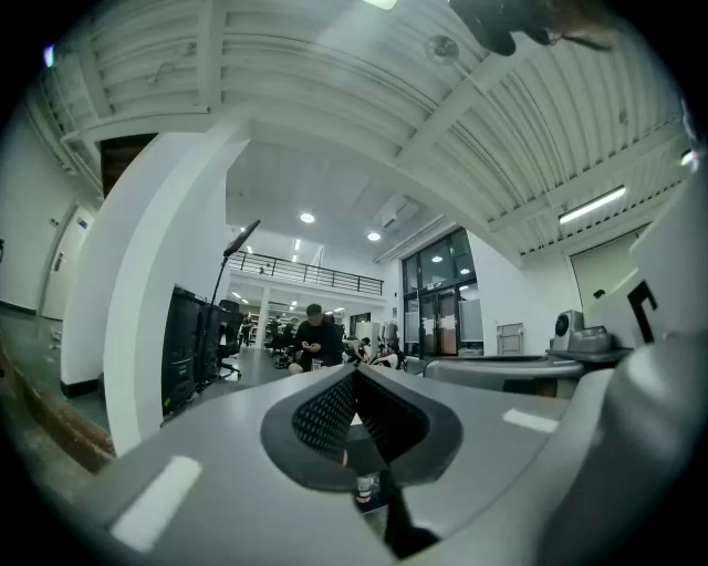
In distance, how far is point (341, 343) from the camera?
6.514ft

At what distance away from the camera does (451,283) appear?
5.430m

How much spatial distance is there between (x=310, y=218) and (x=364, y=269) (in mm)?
3808

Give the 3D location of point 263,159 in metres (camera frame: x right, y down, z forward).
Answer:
(-2.887, -3.960, 4.246)

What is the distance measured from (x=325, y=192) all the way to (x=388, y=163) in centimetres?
487.8

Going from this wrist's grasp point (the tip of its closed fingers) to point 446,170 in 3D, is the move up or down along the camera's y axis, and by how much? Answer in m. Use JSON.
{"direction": "up", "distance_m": 1.356}

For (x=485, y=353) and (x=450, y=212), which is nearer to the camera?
(x=450, y=212)

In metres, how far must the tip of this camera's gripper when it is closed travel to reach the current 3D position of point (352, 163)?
1.787

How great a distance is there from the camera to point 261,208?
617.4 cm

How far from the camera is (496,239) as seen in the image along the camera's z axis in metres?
2.327

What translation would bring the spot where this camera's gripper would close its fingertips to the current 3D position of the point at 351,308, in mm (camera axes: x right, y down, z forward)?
(-145, 1258, 8144)

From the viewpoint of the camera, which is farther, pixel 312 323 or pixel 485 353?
pixel 485 353

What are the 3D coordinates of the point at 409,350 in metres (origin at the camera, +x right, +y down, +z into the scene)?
(2.422, 2.963, 6.736)

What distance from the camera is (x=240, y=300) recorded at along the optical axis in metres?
6.736

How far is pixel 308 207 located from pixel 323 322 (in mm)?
5667

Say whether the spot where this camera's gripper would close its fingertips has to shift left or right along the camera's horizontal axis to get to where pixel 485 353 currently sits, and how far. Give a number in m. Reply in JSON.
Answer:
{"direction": "right", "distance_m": 3.476}

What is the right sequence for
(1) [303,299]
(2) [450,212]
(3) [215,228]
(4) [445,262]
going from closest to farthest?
(2) [450,212], (3) [215,228], (4) [445,262], (1) [303,299]

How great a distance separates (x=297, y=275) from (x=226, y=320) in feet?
16.967

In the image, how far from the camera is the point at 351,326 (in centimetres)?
815.8

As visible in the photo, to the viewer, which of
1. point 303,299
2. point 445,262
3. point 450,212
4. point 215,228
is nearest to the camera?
point 450,212

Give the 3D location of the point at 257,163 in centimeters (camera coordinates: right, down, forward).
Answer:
(-317.7, -394.9, 433.0)

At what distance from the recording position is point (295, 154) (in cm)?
418.0

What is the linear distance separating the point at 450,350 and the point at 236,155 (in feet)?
22.174

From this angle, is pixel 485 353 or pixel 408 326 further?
pixel 408 326

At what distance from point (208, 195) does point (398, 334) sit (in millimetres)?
7556

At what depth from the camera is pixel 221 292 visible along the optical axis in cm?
365.3

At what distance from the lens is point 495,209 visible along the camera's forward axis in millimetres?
1961
